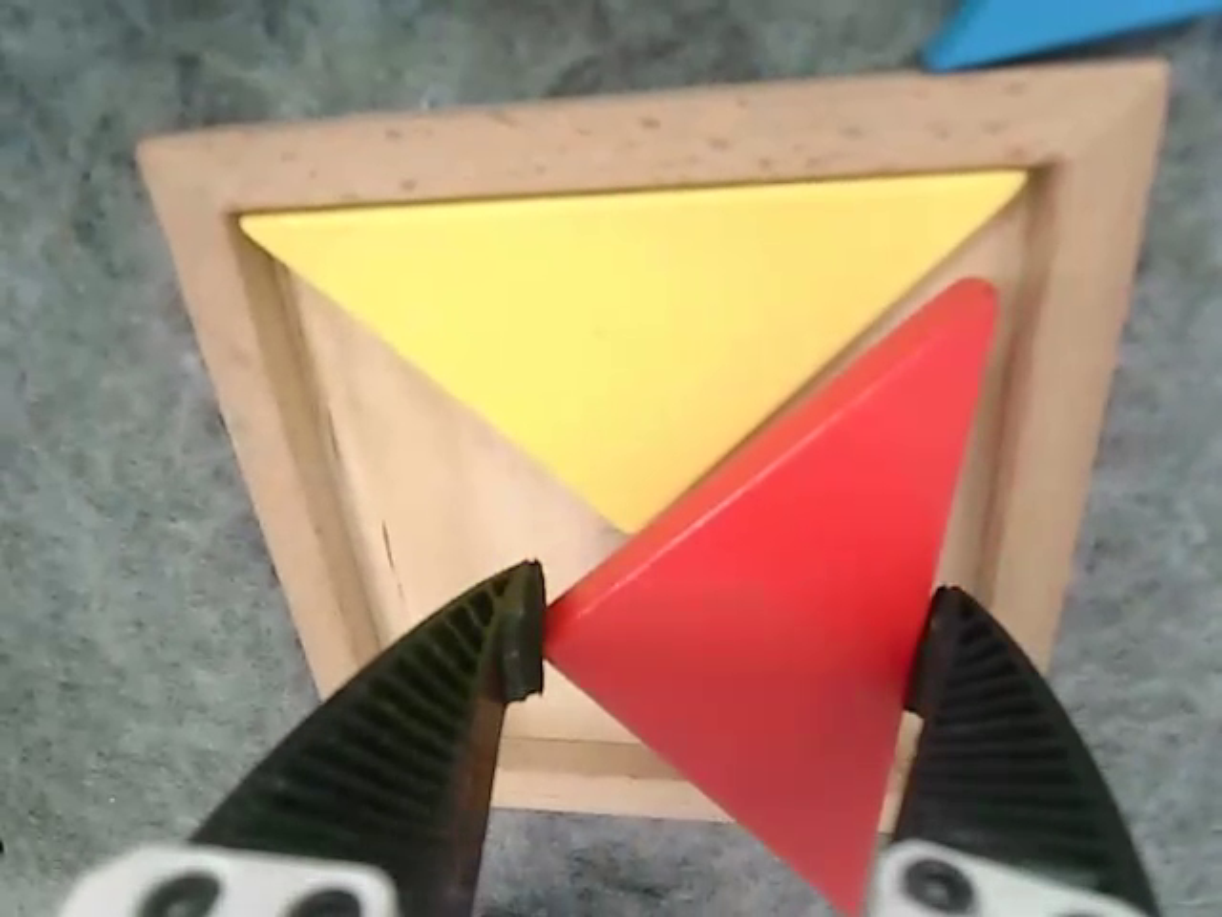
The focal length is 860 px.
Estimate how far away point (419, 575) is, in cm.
17.5
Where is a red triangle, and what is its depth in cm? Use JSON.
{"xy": [764, 705], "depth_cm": 12.6}
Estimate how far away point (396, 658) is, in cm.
10.3
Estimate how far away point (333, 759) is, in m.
0.09
